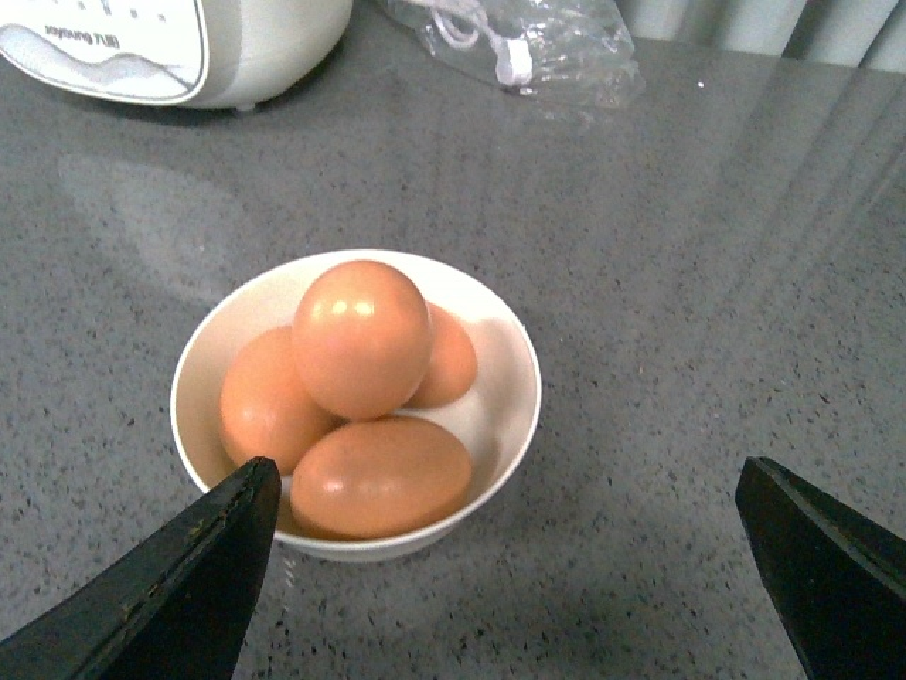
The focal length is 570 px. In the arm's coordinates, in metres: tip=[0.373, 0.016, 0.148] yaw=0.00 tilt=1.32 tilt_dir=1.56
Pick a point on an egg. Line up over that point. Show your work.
Egg: pixel (382, 478)
Where the gripper would land: (464, 658)
Gap right in the image ≈ -0.026 m
Gap up in the image ≈ 0.034 m
Image right, in the arm's axes = (cos(yaw), sin(yaw)) = (cos(0.00), sin(0.00)) = (1.000, 0.000)
Image up, in the arm's axes = (-sin(yaw), cos(yaw)) = (0.000, 1.000)
Move = gap right × image right + gap up × image up = -0.026 × (1.000, 0.000) + 0.034 × (0.000, 1.000) = (-0.026, 0.034) m
Target = tip + move = (0.373, 0.016) + (-0.026, 0.034) = (0.347, 0.050) m
Length of the move = √((-0.026)² + 0.034²) = 0.043 m
Lined up before the move (within 0.02 m)? 0.043 ≥ 0.02, so no
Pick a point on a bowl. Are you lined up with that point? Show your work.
Bowl: pixel (496, 417)
Where the gripper would land: (464, 658)
Gap right in the image ≈ 0.010 m
Gap up in the image ≈ 0.073 m
Image right, in the arm's axes = (cos(yaw), sin(yaw)) = (cos(0.00), sin(0.00)) = (1.000, 0.000)
Image up, in the arm's axes = (-sin(yaw), cos(yaw)) = (0.000, 1.000)
Move = gap right × image right + gap up × image up = 0.010 × (1.000, 0.000) + 0.073 × (0.000, 1.000) = (0.010, 0.073) m
Target = tip + move = (0.373, 0.016) + (0.010, 0.073) = (0.383, 0.089) m
Length of the move = √(0.010² + 0.073²) = 0.074 m
Lined up (within 0.02 m)? 0.074 ≥ 0.02, so no
